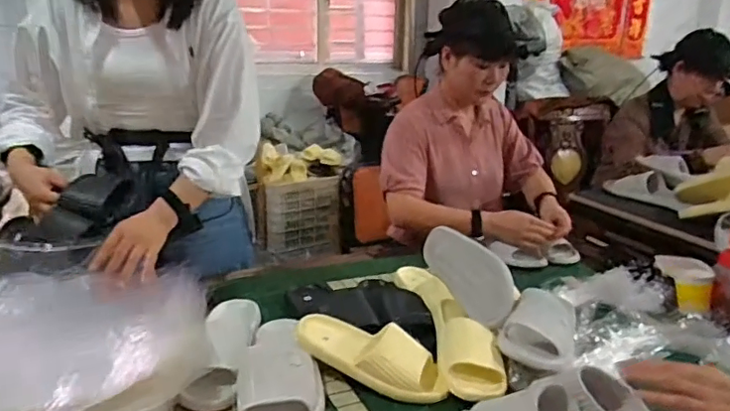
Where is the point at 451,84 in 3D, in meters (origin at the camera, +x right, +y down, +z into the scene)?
(0.241, -0.334, 1.533)

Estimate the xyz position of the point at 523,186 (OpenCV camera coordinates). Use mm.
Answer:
(509, -62, 1778)

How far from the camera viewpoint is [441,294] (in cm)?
112.3

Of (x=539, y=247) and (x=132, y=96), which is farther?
(x=539, y=247)

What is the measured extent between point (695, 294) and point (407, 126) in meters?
0.831

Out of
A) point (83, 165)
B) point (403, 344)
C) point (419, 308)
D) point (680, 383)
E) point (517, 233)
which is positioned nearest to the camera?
point (680, 383)

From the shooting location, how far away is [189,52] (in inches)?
42.92

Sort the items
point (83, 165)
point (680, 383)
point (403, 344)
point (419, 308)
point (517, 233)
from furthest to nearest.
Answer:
point (517, 233) > point (83, 165) > point (419, 308) > point (403, 344) > point (680, 383)

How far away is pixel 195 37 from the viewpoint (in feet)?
3.575

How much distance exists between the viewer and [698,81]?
206.3 cm

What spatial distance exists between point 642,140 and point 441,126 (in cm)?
101.5

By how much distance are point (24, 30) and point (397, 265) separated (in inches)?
36.40

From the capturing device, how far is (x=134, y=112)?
1122mm

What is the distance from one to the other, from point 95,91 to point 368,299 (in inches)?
26.73

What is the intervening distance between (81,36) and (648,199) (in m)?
1.603

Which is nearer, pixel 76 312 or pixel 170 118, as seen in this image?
pixel 76 312

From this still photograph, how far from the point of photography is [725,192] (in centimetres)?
141.6

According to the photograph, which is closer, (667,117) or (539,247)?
(539,247)

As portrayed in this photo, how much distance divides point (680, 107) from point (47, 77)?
2189mm

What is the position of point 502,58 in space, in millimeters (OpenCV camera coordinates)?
(379, -407, 1527)

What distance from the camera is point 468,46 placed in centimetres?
155.6

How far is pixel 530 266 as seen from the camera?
56.11 inches

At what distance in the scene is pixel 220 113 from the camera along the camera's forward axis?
1.102 m
